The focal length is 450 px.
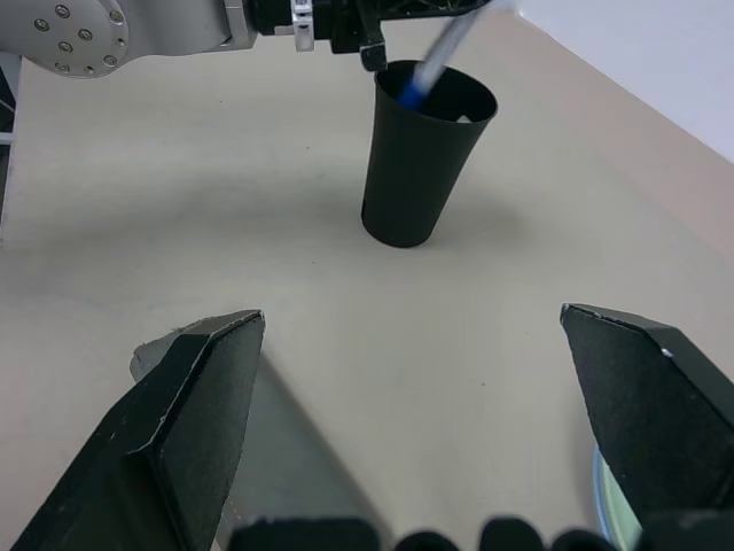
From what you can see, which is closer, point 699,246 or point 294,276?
point 294,276

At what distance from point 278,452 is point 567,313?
163mm

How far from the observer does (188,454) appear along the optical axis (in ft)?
0.214

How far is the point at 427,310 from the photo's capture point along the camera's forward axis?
0.310m

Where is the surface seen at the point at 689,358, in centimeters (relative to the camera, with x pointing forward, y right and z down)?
(7.0, 5.1, 1.3)

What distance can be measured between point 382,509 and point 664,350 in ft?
0.602

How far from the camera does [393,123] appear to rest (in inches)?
11.09

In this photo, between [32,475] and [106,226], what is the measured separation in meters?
0.172

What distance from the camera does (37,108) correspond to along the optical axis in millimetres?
403

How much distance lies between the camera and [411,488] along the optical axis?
229 millimetres

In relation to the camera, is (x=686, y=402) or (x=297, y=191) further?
(x=297, y=191)

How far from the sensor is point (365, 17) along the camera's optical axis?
0.228 meters

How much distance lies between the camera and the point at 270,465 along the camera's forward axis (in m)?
0.212

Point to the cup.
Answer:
(419,161)

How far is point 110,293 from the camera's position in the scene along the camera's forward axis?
0.924 ft

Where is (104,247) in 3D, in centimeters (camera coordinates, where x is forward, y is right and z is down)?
(30.5, -17.5, -2.0)

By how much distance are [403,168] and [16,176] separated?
0.295 metres

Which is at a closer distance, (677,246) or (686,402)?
(686,402)
